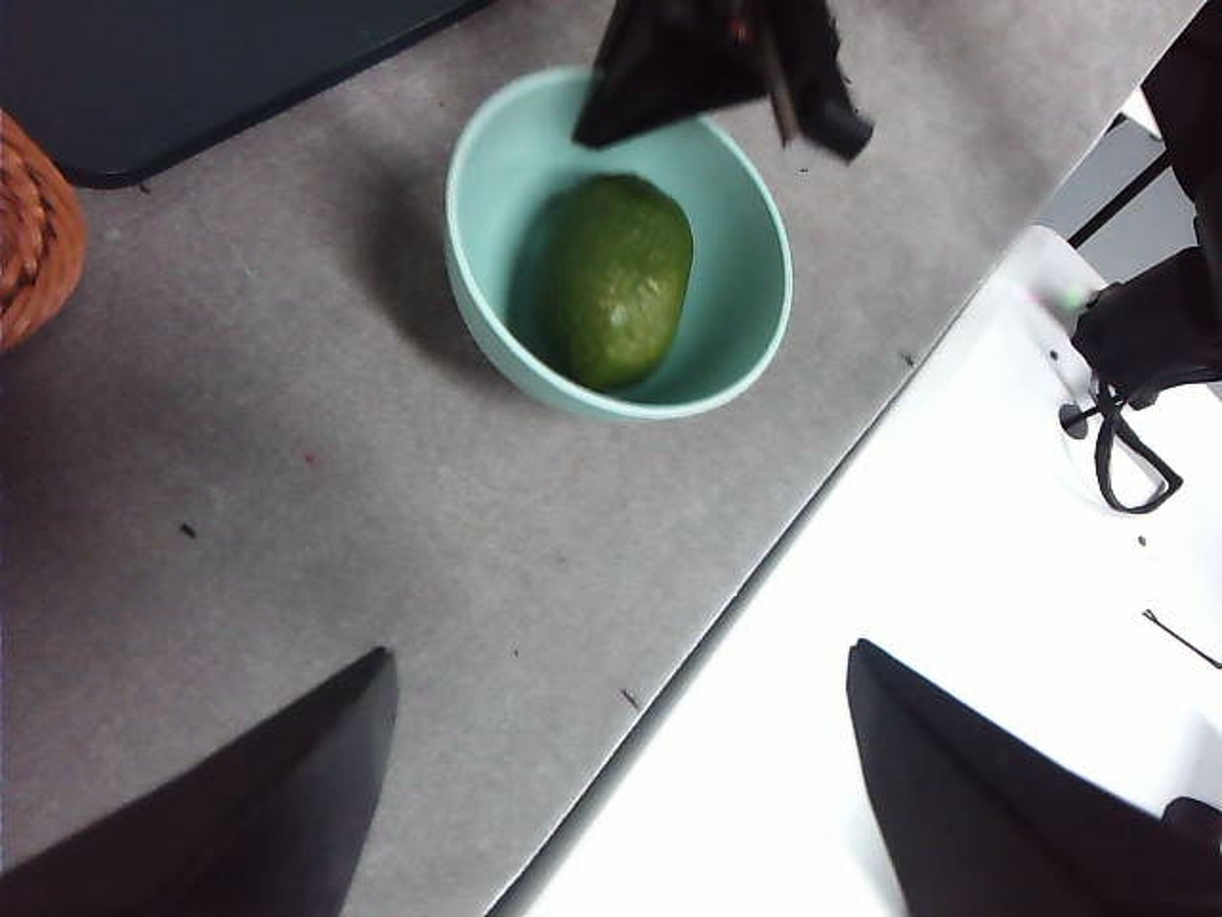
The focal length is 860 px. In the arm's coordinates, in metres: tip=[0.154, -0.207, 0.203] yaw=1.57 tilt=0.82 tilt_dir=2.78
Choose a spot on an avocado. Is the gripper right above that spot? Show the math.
Avocado: at (617, 279)
Where the gripper would land: (429, 759)
Gap right in the image ≈ 0.045 m
Gap up in the image ≈ 0.157 m
Image right, in the arm's axes = (cos(yaw), sin(yaw)) = (cos(1.57), sin(1.57)) = (0.001, 1.000)
Image up, in the arm's axes = (-sin(yaw), cos(yaw)) = (-1.000, 0.001)
Move = gap right × image right + gap up × image up = 0.045 × (0.001, 1.000) + 0.157 × (-1.000, 0.001) = (-0.157, 0.045) m
Target = tip + move = (0.154, -0.207) + (-0.157, 0.045) = (-0.003, -0.162) m
Distance to move = √((-0.157)² + 0.045²) = 0.163 m
Lined up (within 0.02 m)? 0.163 ≥ 0.02, so no
